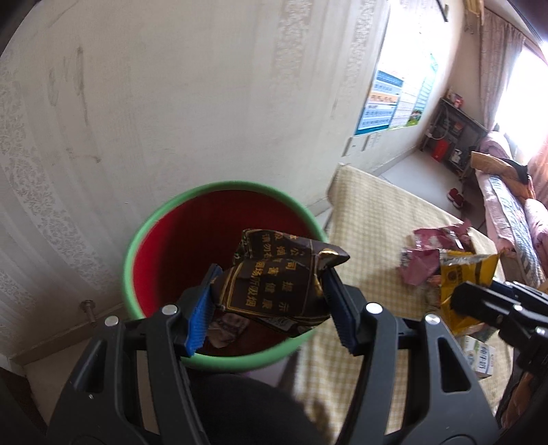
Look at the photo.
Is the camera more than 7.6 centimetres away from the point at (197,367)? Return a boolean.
True
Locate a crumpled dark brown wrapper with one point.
(277,277)
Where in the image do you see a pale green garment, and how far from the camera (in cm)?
I can't spot any pale green garment.
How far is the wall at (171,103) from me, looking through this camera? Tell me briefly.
27.4 centimetres or so.
